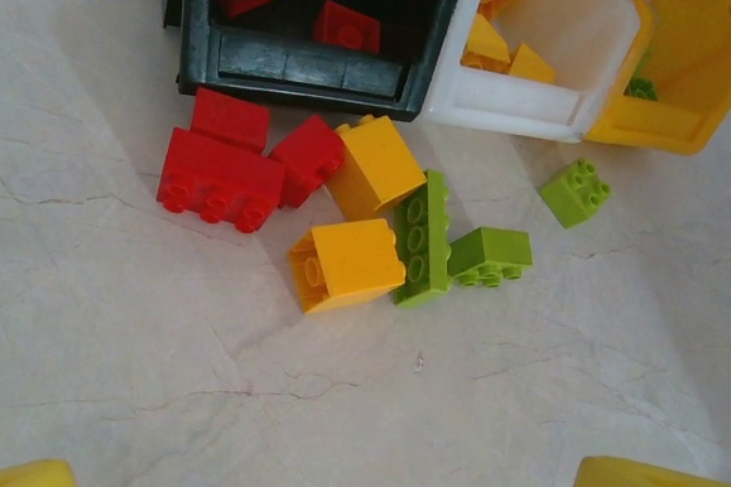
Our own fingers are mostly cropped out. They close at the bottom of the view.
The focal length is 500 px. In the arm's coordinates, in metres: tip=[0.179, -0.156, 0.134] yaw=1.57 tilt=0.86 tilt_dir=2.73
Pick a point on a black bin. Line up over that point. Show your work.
Black bin: pixel (302, 72)
Where the gripper would land: (195, 472)
Gap right in the picture: about 0.027 m
Gap up in the picture: about 0.172 m
Picture right, in the arm's axes = (cos(yaw), sin(yaw)) = (cos(1.57), sin(1.57)) = (0.001, 1.000)
Picture up, in the arm's axes = (-sin(yaw), cos(yaw)) = (-1.000, 0.001)
Move = gap right * picture right + gap up * picture up = 0.027 * (0.001, 1.000) + 0.172 * (-1.000, 0.001) = (-0.172, 0.027) m
Goal = tip + move = (0.179, -0.156) + (-0.172, 0.027) = (0.007, -0.129) m
Distance to move = sqrt((-0.172)^2 + 0.027^2) = 0.174 m
Lined up to begin with (within 0.02 m)? 0.174 >= 0.02, so no
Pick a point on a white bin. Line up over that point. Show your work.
White bin: pixel (510, 114)
Where the gripper would land: (195, 472)
Gap right in the picture: about 0.147 m
Gap up in the picture: about 0.183 m
Picture right, in the arm's axes = (cos(yaw), sin(yaw)) = (cos(1.57), sin(1.57)) = (0.001, 1.000)
Picture up, in the arm's axes = (-sin(yaw), cos(yaw)) = (-1.000, 0.001)
Move = gap right * picture right + gap up * picture up = 0.147 * (0.001, 1.000) + 0.183 * (-1.000, 0.001) = (-0.183, 0.147) m
Goal = tip + move = (0.179, -0.156) + (-0.183, 0.147) = (-0.004, -0.009) m
Distance to move = sqrt((-0.183)^2 + 0.147^2) = 0.235 m
Lined up to begin with (within 0.02 m)? 0.235 >= 0.02, so no
